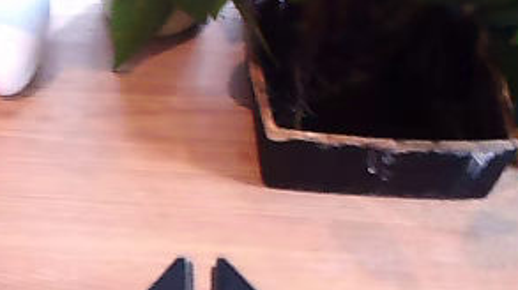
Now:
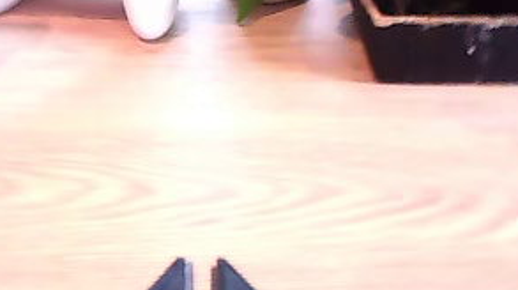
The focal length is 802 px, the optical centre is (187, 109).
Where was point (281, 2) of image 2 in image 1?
[167, 37]
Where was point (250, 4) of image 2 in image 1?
[129, 46]
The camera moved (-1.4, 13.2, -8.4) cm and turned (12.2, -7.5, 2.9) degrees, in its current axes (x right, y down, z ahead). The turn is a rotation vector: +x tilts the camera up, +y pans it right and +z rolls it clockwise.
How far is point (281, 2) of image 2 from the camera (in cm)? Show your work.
Same point in image 1: (167, 37)
Lens distortion: small
Without the rotation = (167, 37) rotated by (-12.2, 7.5, -2.9) degrees = (273, 207)
Shift in y = 207 - 2 = 205 px
Pixels from centre = 207 - 109 = 98 px
Depth = (focal length * move down - pixels from centre * move ahead) / shift = (802 * 13.2 - 98 * (-8.4)) / 205 = (10586.4 - (-823.2)) / 205 = 11409.6 / 205 = 55.7 cm
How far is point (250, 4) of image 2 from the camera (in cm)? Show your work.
Same point in image 1: (129, 46)
Lens distortion: small
Without the rotation = (129, 46) rotated by (-12.2, 7.5, -2.9) degrees = (236, 218)
Shift in y = 218 - 4 = 214 px
Pixels from centre = 218 - 109 = 109 px
Depth = (focal length * move down - pixels from centre * move ahead) / shift = (802 * 13.2 - 109 * (-8.4)) / 214 = (10586.4 - (-915.6)) / 214 = 11502 / 214 = 53.7 cm
